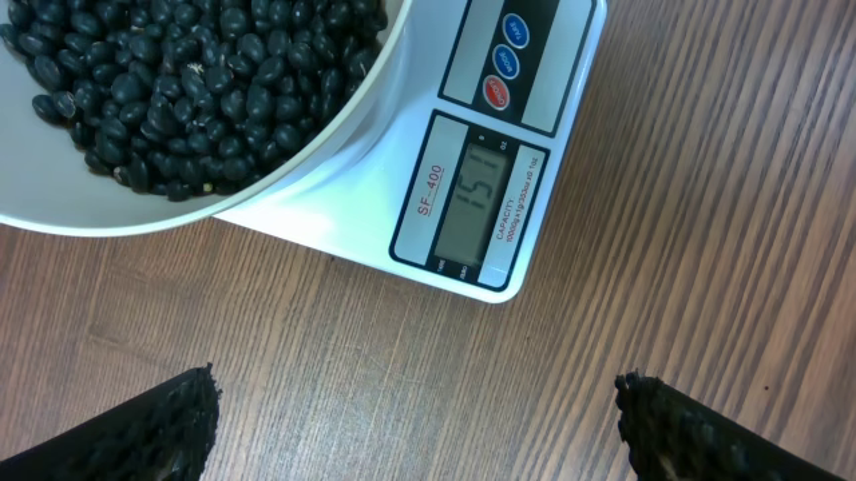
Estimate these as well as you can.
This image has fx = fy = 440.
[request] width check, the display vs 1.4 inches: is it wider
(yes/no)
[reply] No
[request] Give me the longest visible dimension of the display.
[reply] Around 2.0 inches
